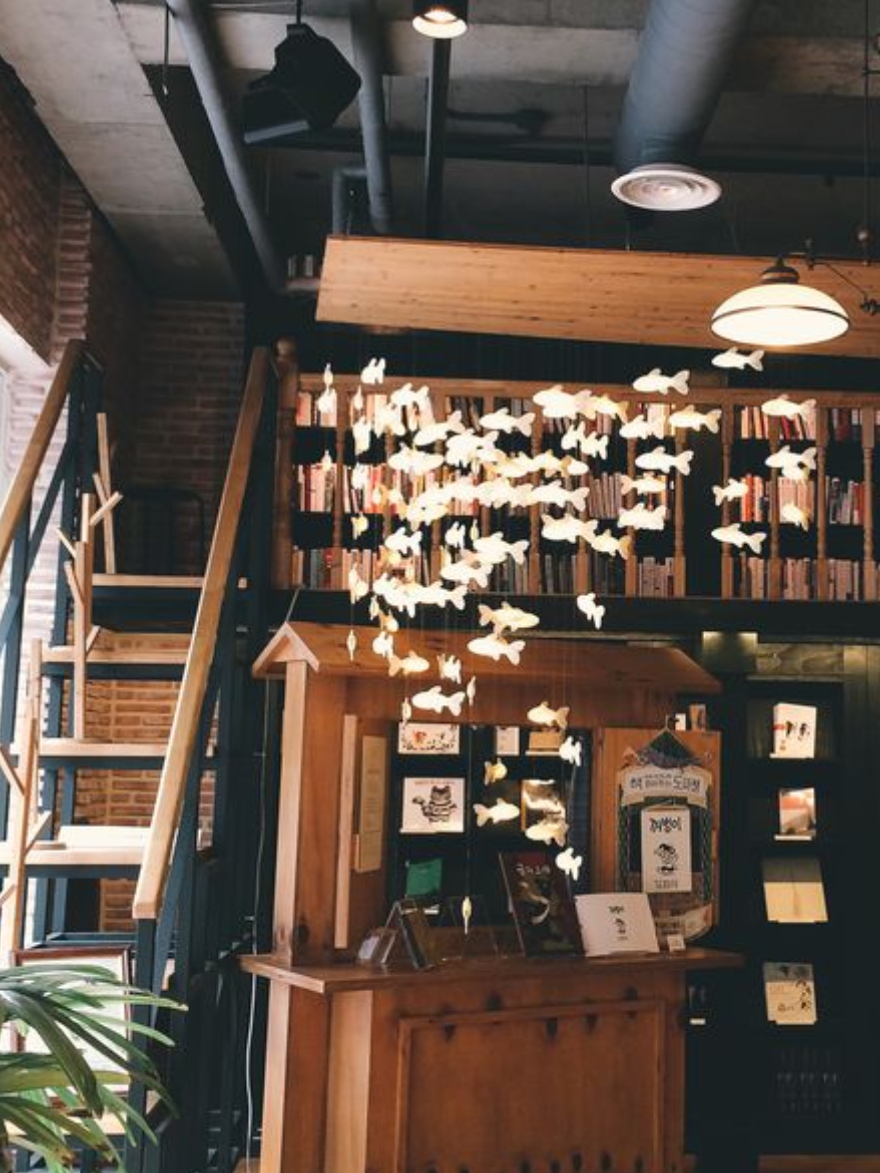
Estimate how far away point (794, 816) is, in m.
7.738
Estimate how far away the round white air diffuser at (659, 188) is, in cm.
568.6
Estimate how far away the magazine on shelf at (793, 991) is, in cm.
766.4
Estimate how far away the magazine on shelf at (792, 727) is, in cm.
784.8
